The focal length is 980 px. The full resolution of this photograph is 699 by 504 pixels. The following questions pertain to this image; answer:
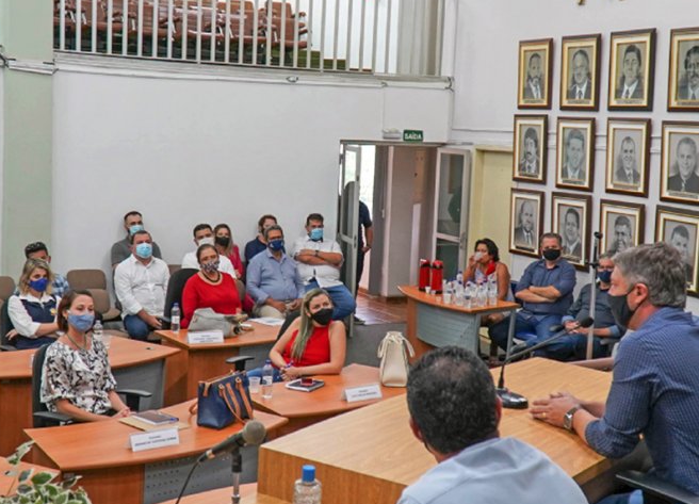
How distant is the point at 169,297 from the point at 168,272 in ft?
5.34

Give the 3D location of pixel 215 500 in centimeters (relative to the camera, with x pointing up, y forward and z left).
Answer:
(-92, 360, 49)

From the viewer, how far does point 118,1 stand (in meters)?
10.7

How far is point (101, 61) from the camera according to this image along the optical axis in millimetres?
9862

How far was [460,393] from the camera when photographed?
211 centimetres

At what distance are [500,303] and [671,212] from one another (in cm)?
170

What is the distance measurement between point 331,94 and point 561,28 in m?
2.63

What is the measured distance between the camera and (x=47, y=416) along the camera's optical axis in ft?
16.7

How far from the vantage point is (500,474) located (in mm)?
1997

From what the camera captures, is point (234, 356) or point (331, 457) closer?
point (331, 457)

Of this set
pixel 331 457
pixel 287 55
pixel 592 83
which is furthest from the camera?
pixel 287 55

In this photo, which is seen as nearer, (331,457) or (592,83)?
(331,457)

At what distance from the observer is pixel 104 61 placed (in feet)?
32.4

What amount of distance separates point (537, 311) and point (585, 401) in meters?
5.56

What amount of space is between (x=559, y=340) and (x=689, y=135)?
6.94 feet

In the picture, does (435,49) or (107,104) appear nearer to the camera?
(107,104)

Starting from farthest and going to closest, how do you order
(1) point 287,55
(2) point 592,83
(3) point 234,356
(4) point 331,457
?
(1) point 287,55 → (2) point 592,83 → (3) point 234,356 → (4) point 331,457

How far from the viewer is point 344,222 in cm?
1135

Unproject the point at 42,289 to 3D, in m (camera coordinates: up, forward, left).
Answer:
(-0.28, 7.28, 2.28)

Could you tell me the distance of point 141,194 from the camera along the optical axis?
10279mm

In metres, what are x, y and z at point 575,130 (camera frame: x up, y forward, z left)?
(1.20, 9.82, -2.25)

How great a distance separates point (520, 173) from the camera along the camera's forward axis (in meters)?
10.6

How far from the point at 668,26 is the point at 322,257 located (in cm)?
403
